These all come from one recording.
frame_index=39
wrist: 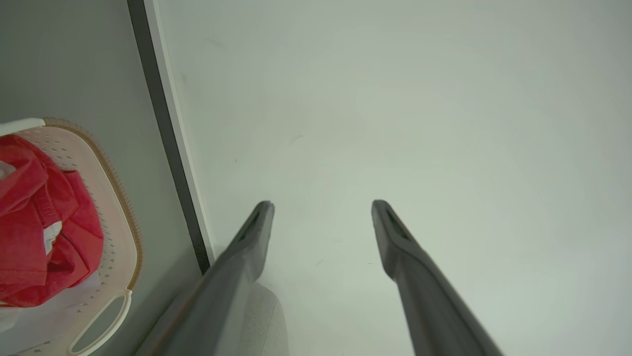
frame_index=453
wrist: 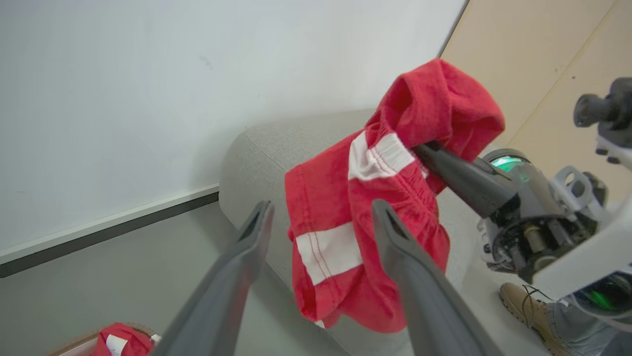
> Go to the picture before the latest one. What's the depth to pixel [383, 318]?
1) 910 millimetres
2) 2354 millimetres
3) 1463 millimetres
1
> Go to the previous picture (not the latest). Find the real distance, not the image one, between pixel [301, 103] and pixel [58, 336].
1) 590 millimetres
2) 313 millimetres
1
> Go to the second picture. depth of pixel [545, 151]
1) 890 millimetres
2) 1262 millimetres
2
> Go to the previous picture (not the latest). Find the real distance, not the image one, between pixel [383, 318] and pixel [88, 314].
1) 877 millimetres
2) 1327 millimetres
1
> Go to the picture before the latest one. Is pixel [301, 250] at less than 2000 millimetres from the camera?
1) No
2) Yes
2
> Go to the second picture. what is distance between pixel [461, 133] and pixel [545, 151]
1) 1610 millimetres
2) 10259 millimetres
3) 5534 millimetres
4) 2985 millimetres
1
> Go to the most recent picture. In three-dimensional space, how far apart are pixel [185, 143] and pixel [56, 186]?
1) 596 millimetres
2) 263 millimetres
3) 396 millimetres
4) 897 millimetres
2
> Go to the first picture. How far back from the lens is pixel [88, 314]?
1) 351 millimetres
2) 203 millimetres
1
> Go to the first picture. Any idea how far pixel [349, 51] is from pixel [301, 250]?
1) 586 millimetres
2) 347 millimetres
1
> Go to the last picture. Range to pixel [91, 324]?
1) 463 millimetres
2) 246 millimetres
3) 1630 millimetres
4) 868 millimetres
1
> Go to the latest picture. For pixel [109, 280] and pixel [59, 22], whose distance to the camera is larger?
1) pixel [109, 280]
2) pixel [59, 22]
1
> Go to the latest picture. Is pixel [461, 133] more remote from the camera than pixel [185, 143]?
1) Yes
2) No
2
